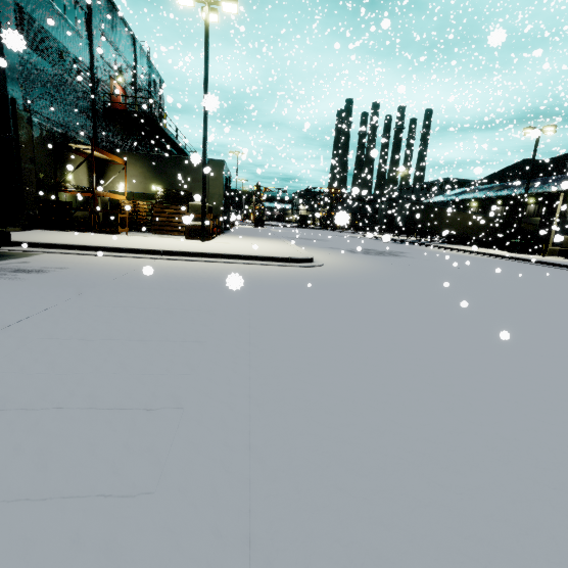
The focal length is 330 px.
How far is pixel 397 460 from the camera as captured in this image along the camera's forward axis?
2.16 metres

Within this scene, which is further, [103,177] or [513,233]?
[513,233]

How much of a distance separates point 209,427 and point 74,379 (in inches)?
56.2

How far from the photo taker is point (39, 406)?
98.8 inches

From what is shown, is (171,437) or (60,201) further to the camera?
(60,201)

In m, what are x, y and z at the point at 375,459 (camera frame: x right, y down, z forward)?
(0.61, 1.18, 2.15)

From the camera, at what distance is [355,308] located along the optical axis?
241 inches

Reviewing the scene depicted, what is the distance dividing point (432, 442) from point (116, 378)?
2693 mm

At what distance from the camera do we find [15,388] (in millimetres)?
2733

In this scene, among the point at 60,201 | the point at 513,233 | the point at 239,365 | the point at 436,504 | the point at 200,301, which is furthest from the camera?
the point at 513,233

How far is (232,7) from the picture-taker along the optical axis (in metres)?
13.8

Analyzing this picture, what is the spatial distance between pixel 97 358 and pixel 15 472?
5.08 feet

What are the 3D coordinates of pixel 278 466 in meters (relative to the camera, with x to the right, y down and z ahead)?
(-0.03, 1.15, 2.04)

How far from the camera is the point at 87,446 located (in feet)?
6.90

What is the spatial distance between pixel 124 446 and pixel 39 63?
20610mm

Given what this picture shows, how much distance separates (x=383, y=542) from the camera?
1.58 meters

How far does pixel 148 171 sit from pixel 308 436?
77.1 feet

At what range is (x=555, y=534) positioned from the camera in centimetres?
166

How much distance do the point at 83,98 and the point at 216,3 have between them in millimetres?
11020

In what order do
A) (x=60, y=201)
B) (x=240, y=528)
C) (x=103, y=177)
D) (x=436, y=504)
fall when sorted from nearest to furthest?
(x=240, y=528) < (x=436, y=504) < (x=60, y=201) < (x=103, y=177)

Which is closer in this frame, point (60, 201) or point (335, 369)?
point (335, 369)

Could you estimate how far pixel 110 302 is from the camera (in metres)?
5.37

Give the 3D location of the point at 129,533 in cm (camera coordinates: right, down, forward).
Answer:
(-73, 119, 155)
